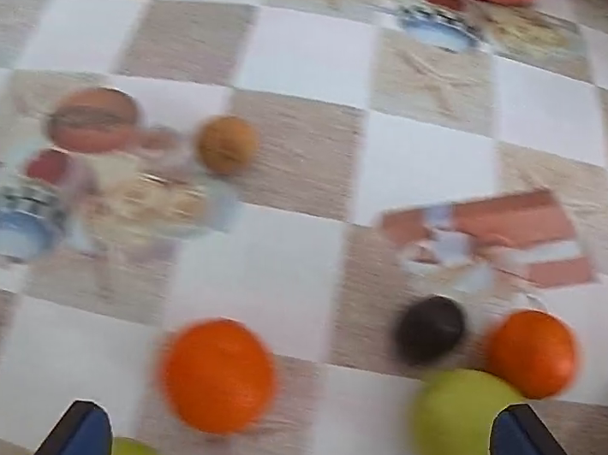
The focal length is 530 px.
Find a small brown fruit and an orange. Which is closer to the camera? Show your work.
Small brown fruit: at (226, 145), depth ≈ 21.2 cm
Orange: at (217, 376), depth ≈ 16.5 cm
Depths: 16.5 < 21.2
Answer: orange
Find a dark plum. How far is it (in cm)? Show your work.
Location: (429, 331)
Endpoints: (396, 351), (460, 307)
Size in the image = √((460 - 396)² + (351 - 307)²) = 78 px
Physical size ≈ 2.8 cm
Distance = focal length · physical size / size in the image = 530 · 2.8 / 78 = 19.0 cm
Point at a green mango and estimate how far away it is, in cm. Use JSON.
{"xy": [459, 440], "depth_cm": 15.7}
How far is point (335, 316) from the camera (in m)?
0.206
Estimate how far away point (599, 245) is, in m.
0.221
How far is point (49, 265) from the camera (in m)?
0.211
